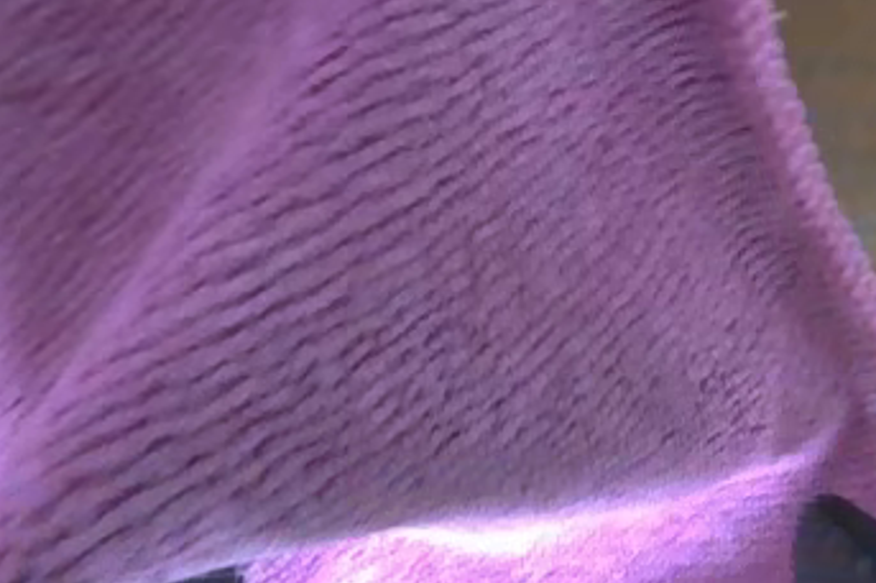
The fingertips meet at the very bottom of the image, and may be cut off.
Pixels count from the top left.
**Question:** How much should the claw move across and up or down to aim at the cloth seen at x=274, y=246?
a) right: 23 mm, down: 37 mm
b) left: 23 mm, down: 37 mm
c) left: 23 mm, up: 37 mm
d) right: 23 mm, up: 37 mm
**Answer:** c

